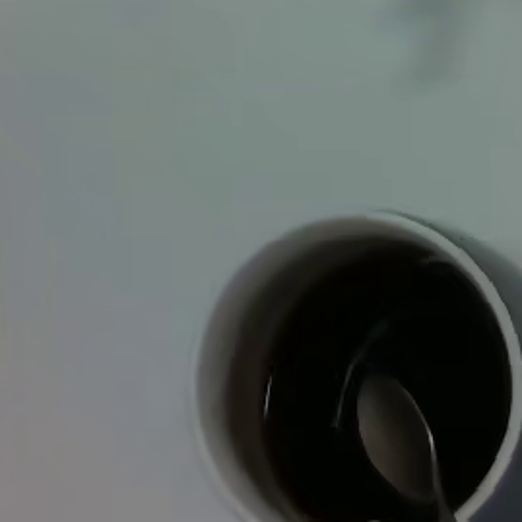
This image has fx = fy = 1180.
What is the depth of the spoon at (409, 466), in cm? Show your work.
Real size ≈ 1.5 cm
Edge pixels: (384, 475), (437, 457)
Size in the image = sqrt((437 - 384)^2 + (475 - 457)^2) = 56 px
Depth = focal length * real size / size in the image = 1180 * 1.5 / 56 = 31.6 cm
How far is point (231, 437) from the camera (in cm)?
29.1
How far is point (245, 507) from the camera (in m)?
0.27
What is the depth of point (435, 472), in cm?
29.7
